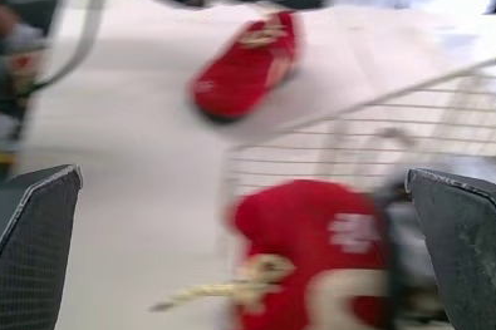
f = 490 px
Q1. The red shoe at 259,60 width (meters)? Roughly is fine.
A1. 0.06 m

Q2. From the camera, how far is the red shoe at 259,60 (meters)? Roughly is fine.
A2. 0.50 m

